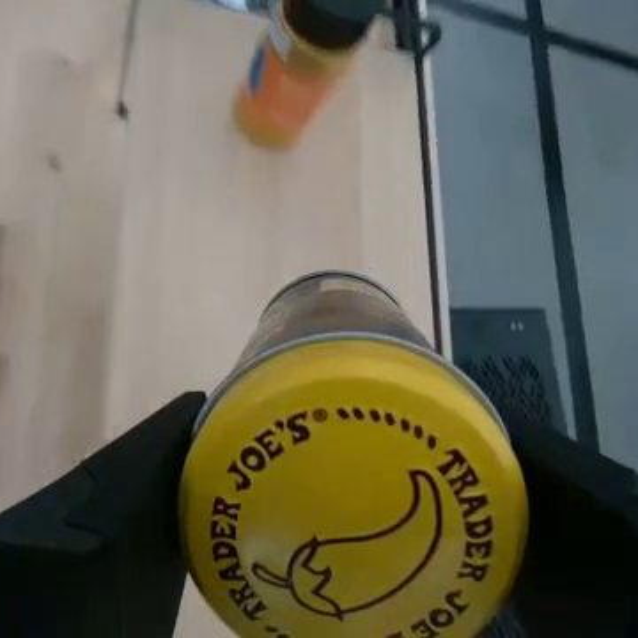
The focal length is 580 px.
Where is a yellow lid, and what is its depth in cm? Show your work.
Position in the image: (357, 502)
Edge pixels: (181, 489), (523, 489)
Apparent span = 523 - 181 = 342 px
Real span ≈ 4.5 cm
Depth = focal length · real span / apparent span = 580 · 4.5 / 342 = 7.6 cm
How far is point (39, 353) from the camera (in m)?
0.42
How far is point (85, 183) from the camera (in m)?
0.46
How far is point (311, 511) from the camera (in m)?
0.07
